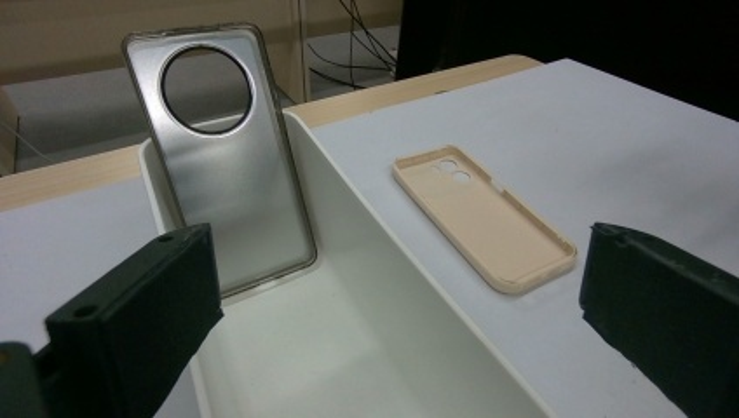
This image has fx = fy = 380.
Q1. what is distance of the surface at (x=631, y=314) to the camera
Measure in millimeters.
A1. 77 mm

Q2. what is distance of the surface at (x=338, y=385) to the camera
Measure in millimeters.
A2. 213 mm

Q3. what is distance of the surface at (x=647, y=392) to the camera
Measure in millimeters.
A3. 219 mm

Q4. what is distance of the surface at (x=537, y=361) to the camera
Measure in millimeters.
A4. 230 mm

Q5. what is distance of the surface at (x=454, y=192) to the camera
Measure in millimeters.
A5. 348 mm

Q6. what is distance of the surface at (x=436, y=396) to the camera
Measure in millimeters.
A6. 185 mm

